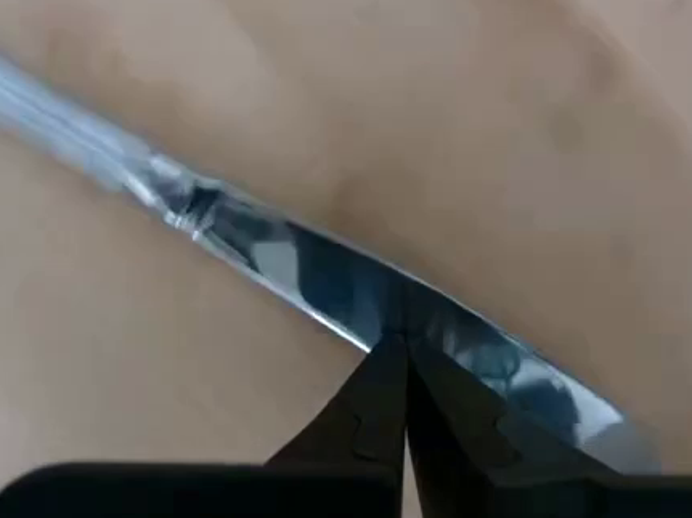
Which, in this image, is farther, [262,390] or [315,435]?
[262,390]

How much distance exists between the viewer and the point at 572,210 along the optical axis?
9.8 centimetres

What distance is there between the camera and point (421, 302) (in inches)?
3.90

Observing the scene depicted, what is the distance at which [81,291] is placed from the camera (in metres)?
0.10

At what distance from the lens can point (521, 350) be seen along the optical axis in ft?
0.33

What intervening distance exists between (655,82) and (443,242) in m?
0.05

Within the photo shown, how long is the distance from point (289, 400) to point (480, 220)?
53mm

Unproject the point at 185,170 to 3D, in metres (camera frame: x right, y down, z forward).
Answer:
(-0.030, -0.017, 0.098)

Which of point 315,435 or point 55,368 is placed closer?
point 315,435

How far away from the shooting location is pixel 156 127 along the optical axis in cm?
9.7

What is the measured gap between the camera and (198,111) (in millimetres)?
96

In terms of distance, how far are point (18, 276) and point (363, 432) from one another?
3.17 inches

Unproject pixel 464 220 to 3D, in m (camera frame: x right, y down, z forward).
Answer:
(0.023, -0.007, 0.099)

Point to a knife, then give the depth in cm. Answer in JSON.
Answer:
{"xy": [323, 287], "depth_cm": 10.0}

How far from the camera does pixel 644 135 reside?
94 millimetres

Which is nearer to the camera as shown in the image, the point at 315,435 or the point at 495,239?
the point at 315,435

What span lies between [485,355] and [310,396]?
0.121 ft

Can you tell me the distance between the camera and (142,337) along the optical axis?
10.6 cm
